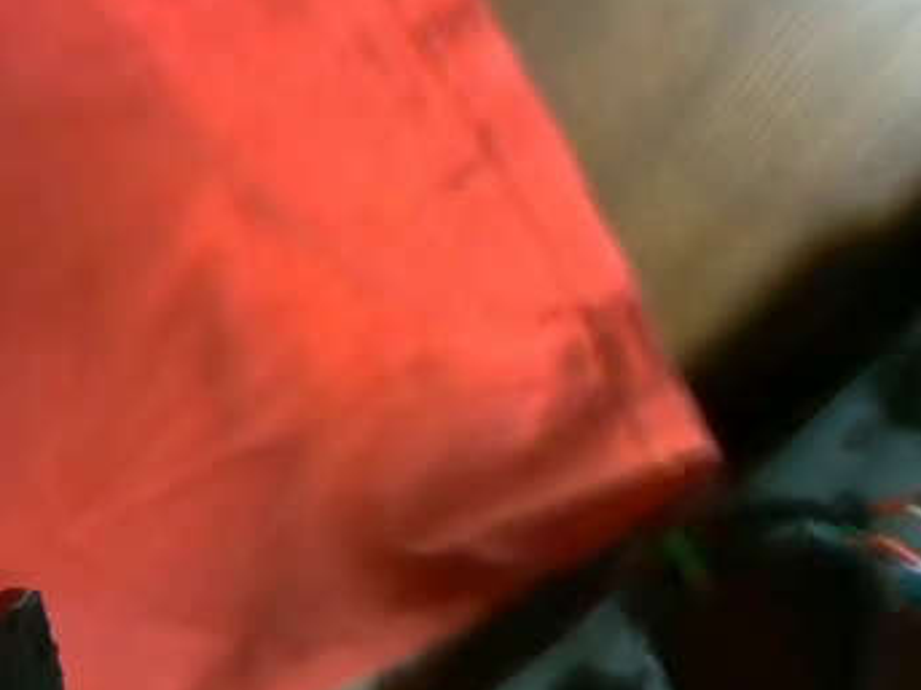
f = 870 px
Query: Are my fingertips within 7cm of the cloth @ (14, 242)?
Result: no
